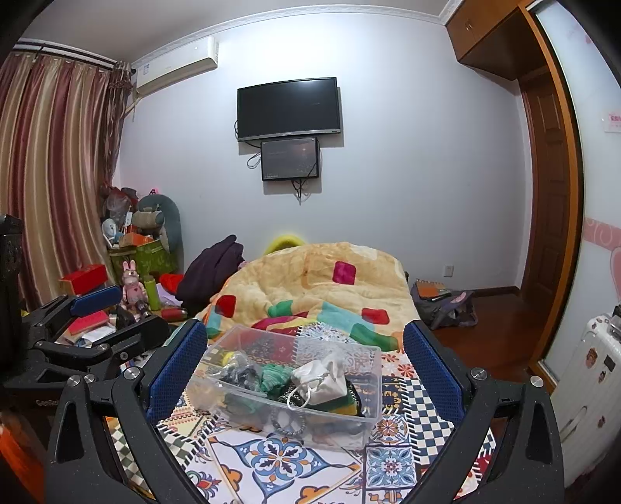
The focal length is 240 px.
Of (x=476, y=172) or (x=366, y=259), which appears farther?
(x=476, y=172)

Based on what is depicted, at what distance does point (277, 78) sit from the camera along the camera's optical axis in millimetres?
1378

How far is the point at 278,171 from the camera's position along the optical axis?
4.966 ft

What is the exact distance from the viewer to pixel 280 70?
135.7 centimetres

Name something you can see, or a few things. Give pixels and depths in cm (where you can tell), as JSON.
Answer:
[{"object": "clear plastic bin", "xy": [372, 392]}, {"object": "white suitcase", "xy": [594, 388]}, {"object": "green cloth", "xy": [273, 378], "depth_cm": 30.5}, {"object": "TV", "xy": [289, 109], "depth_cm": 138.2}, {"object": "ring", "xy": [288, 433]}]

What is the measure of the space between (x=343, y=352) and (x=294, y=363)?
92 millimetres

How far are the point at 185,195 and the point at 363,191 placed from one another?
135.6cm

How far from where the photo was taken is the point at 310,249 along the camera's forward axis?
949 millimetres

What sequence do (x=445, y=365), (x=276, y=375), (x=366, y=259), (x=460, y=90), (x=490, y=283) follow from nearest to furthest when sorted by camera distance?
(x=445, y=365)
(x=276, y=375)
(x=366, y=259)
(x=460, y=90)
(x=490, y=283)

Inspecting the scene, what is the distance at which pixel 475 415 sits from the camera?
4.5 cm

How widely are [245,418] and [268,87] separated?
1775 mm

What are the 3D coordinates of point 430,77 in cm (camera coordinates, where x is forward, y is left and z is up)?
(122.1, -94.3, 134.3)

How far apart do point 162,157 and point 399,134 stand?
1.859 m

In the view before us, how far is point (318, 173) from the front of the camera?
1511 mm

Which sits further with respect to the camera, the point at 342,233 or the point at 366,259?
the point at 342,233

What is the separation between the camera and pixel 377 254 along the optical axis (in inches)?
37.66

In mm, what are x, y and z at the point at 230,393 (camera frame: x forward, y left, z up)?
(242, 87, -161)

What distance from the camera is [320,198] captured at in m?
1.605
